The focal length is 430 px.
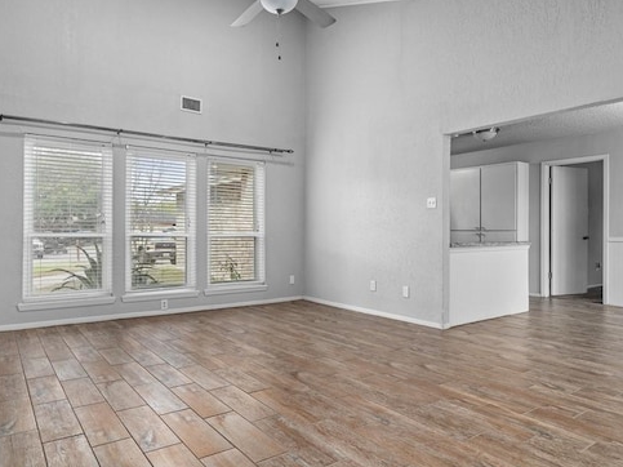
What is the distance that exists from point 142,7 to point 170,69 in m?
0.76

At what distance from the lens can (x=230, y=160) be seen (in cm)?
598

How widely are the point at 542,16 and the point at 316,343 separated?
3.64 m

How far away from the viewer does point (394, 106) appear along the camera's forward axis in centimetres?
538

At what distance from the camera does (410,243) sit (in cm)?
514

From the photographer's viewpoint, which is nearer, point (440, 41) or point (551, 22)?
point (551, 22)

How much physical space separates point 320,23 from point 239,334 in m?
3.08

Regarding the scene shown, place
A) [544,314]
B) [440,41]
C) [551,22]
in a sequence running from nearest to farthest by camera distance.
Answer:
1. [551,22]
2. [440,41]
3. [544,314]

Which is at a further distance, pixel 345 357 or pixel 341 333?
pixel 341 333

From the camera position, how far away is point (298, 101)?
21.8 ft

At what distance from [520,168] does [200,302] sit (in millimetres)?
5640

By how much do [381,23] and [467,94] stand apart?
65.7 inches

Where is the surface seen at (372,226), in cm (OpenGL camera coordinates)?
(78, 9, -564)

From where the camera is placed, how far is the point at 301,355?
3.68 m

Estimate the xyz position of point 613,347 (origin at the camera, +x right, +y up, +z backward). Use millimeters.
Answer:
(2768, -1051, -4081)

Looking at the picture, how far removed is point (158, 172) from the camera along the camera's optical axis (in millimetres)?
5378

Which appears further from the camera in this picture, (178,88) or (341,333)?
(178,88)

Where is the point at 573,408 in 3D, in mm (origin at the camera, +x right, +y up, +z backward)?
(1552, -1040, -2627)

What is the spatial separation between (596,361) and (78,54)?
593 centimetres

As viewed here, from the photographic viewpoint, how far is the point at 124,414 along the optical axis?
241cm

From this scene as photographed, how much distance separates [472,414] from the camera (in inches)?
98.8

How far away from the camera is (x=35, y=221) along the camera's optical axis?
14.9 ft

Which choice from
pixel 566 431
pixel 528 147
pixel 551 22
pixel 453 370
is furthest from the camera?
pixel 528 147
